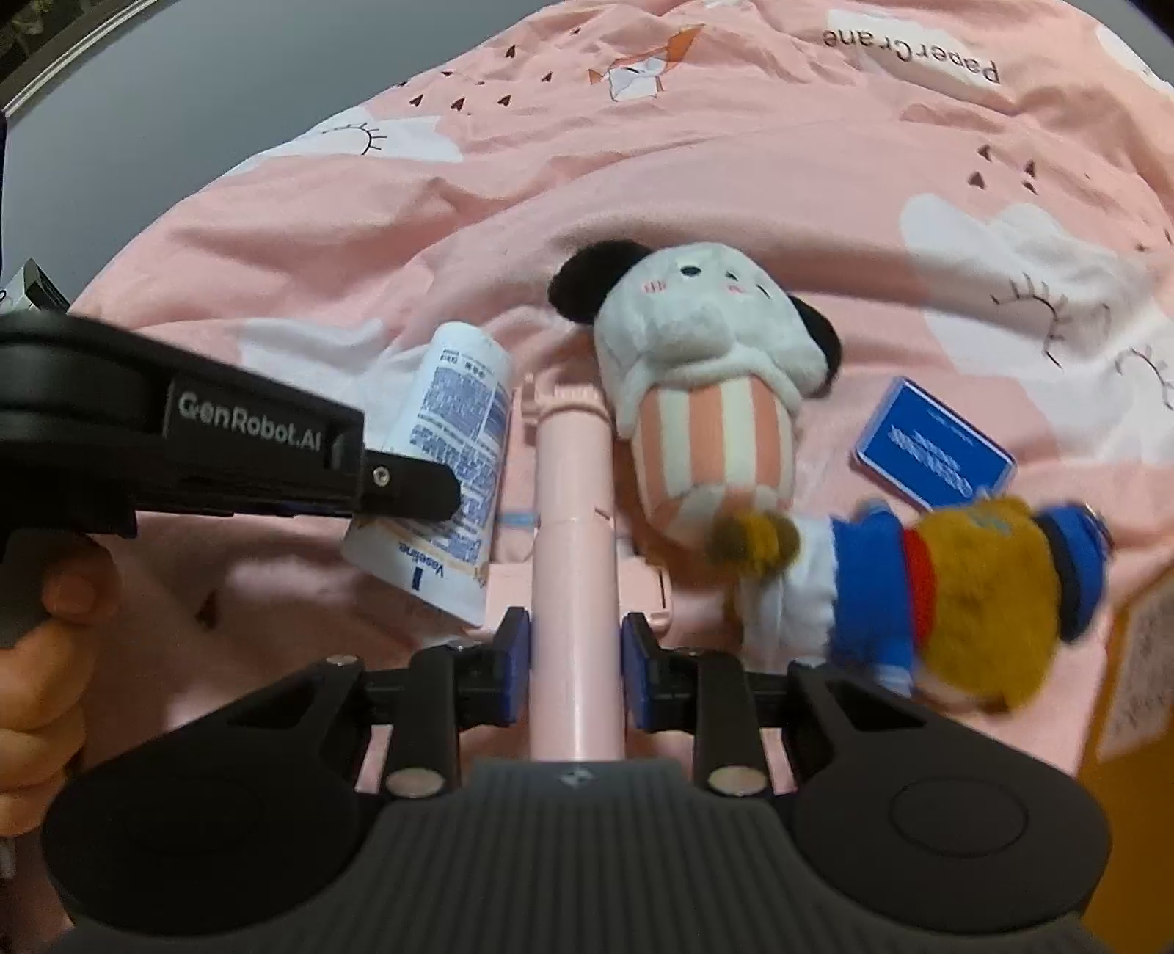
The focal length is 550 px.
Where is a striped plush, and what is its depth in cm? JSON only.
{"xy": [705, 397], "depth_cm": 17.0}
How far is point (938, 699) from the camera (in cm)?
13.6
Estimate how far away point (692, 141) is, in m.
0.282
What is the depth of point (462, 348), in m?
0.212
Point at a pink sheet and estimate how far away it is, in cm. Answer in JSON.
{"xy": [734, 147], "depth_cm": 25.2}
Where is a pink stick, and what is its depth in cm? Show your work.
Pixel: (573, 529)
Edges: (532, 564), (617, 562)
Apparent size = √((617 − 532)² + (564 − 562)²) = 85 px
Real size ≈ 2.4 cm
Distance from the camera = focal length × real size / apparent size = 550 × 2.4 / 85 = 15.5 cm
